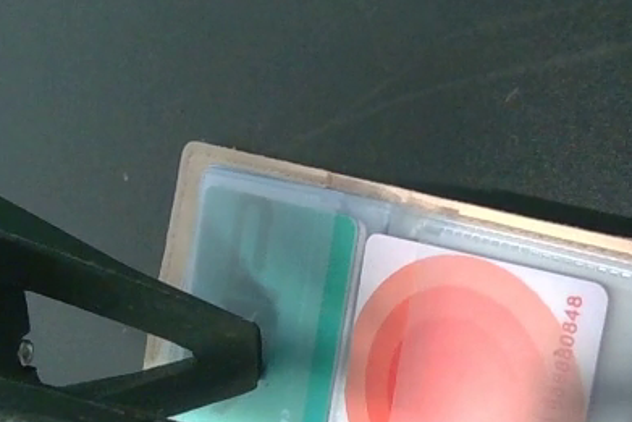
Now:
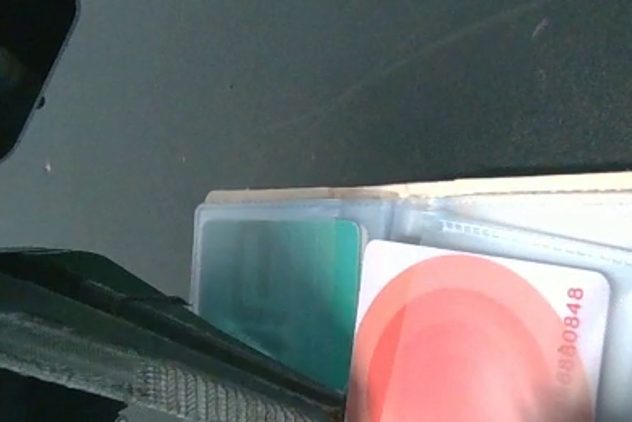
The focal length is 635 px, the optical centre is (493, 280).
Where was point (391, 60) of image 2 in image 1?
[361, 107]
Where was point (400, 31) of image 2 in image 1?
[369, 80]
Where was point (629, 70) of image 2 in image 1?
[596, 145]
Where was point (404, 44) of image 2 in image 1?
[375, 93]
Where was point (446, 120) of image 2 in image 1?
[419, 171]
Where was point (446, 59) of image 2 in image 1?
[418, 113]
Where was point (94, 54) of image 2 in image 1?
[9, 55]
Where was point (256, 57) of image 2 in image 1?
[210, 85]
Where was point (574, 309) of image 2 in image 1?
moved
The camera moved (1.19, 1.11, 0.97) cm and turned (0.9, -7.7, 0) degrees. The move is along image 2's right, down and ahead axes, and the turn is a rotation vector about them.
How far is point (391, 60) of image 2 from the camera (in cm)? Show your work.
Same point in image 1: (361, 107)
Lens distortion: small
Corrected for the turn = (361, 107) rotated by (-0.9, 7.7, 0) degrees = (448, 121)
Shift in y = 121 - 60 = 61 px
Pixels from centre = 121 - 280 = -159 px
Depth = (focal length · move down - pixels from centre · move ahead) / shift = (635 · 1.11 - (-159) · 0.97) / 61 = (704.85 - (-154.23)) / 61 = 859.08 / 61 = 14.1 cm
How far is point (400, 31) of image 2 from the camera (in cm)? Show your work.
Same point in image 1: (369, 80)
Lens distortion: small
Corrected for the turn = (369, 80) rotated by (-0.9, 7.7, 0) degrees = (456, 94)
Shift in y = 94 - 31 = 63 px
Pixels from centre = 94 - 280 = -186 px
Depth = (focal length · move down - pixels from centre · move ahead) / shift = (635 · 1.11 - (-186) · 0.97) / 63 = (704.85 - (-180.42)) / 63 = 885.27 / 63 = 14.1 cm
